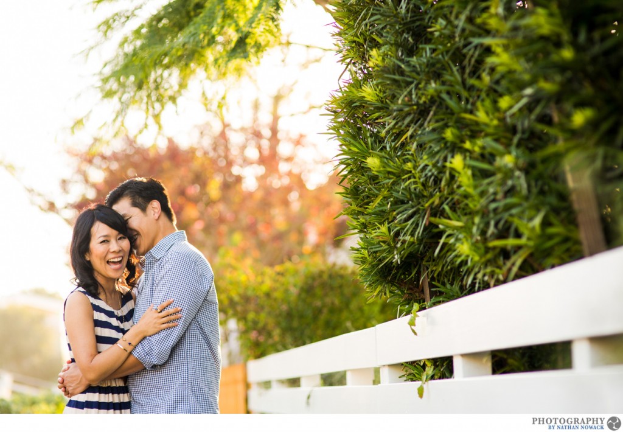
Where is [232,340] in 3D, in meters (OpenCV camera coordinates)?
(-1.18, 1.86, 9.17)

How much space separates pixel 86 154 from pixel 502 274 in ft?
44.1

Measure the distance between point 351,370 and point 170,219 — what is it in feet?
4.88

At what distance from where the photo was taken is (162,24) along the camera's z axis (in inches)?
207

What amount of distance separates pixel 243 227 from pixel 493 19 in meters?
13.7

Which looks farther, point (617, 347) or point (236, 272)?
point (236, 272)

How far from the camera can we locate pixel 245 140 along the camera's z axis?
50.2ft

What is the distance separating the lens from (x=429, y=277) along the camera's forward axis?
2.83m

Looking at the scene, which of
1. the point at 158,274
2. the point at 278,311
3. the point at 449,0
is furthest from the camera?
the point at 278,311

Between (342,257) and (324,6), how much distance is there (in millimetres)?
12274

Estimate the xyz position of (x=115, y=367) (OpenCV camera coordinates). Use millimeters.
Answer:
(-1047, 810, 3293)

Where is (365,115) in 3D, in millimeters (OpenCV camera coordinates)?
(274, -506, 3092)

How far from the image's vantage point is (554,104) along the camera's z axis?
1.71m

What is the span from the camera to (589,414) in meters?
1.76

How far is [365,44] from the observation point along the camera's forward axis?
2883 millimetres

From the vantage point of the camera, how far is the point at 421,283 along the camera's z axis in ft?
9.85

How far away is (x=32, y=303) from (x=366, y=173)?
24340 mm

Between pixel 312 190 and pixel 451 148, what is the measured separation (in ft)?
45.5

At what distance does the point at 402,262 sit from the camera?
294cm

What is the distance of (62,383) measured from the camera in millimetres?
3512

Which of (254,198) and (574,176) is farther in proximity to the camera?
(254,198)

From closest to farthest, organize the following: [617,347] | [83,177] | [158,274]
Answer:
[617,347]
[158,274]
[83,177]

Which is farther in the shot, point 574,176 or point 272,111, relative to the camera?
point 272,111
